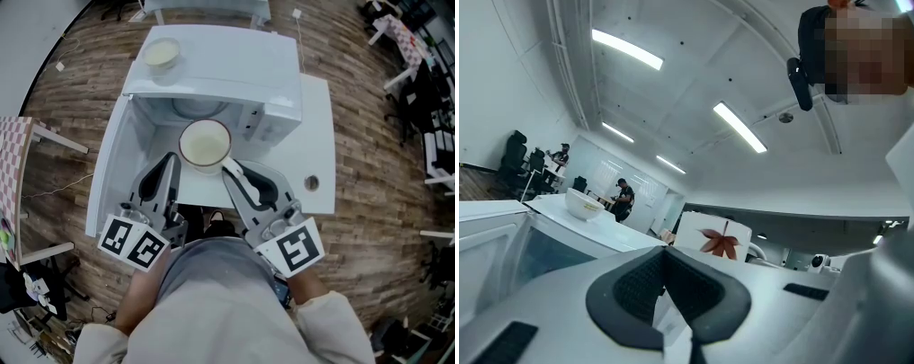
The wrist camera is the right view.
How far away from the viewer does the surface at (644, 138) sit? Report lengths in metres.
5.28 m

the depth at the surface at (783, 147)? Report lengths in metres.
2.93 m

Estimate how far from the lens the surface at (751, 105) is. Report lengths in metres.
2.45 m

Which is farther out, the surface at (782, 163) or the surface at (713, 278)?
The surface at (782, 163)

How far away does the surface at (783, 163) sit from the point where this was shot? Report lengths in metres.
2.95 m

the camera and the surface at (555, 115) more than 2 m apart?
Yes

